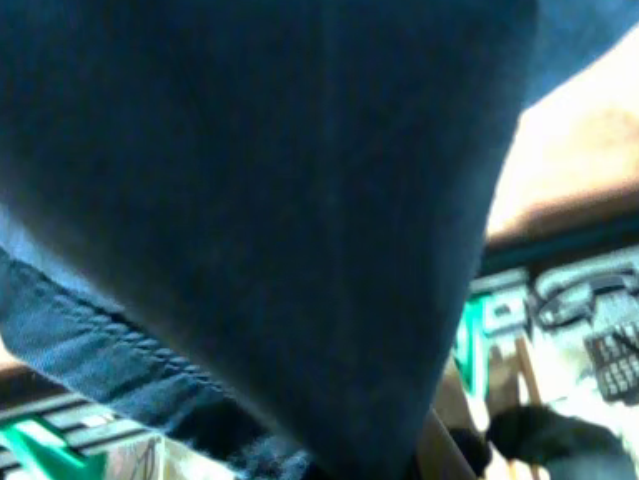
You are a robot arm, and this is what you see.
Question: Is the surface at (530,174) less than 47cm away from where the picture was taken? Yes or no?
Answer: Yes

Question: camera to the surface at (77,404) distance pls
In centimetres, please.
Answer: It's 28.9cm away.

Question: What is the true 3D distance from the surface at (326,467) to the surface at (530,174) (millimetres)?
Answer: I get 211mm.

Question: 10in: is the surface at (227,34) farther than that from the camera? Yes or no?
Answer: No

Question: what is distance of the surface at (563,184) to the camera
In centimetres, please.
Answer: I'd estimate 25.1cm.

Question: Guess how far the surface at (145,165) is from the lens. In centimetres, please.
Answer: I'd say 16.9cm.

